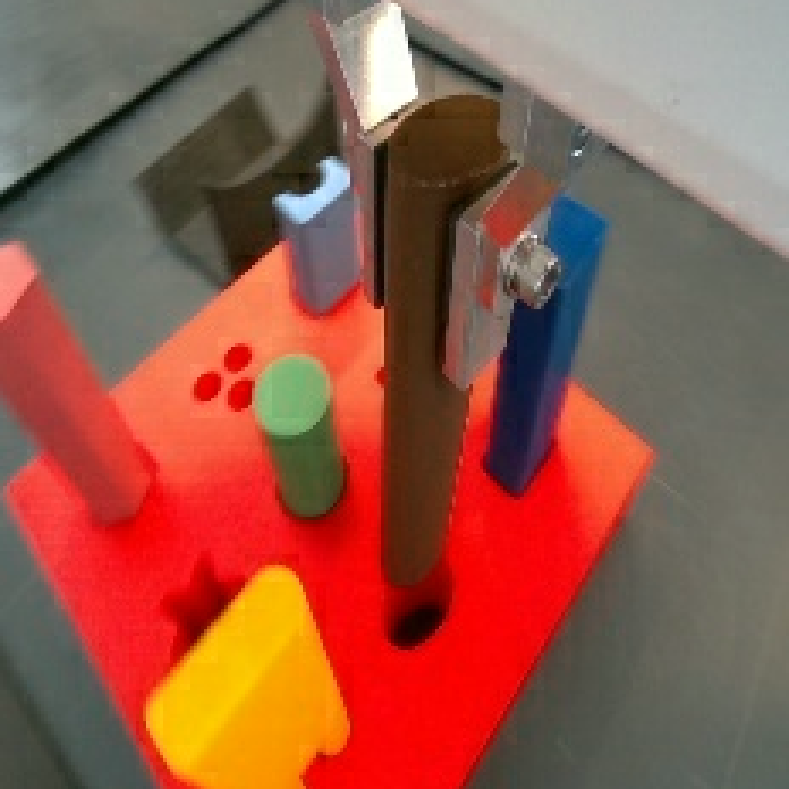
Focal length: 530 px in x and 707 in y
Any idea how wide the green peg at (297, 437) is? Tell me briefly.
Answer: That'd be about 2.9 cm.
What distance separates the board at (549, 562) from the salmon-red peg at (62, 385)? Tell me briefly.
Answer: Somewhere around 20.6 cm.
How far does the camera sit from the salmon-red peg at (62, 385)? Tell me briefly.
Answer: I'd say 20.0 cm.
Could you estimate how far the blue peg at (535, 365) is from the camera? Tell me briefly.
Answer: 19.8 cm.
